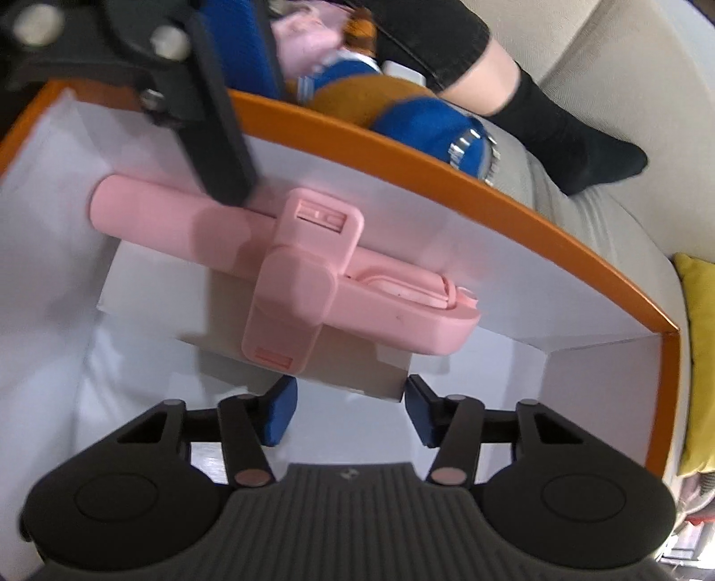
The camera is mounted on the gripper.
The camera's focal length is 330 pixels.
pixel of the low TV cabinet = No low TV cabinet in view
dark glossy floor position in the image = No dark glossy floor visible
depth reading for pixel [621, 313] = 0.12 meters
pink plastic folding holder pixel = [339, 286]
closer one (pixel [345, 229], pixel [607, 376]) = Pixel [345, 229]
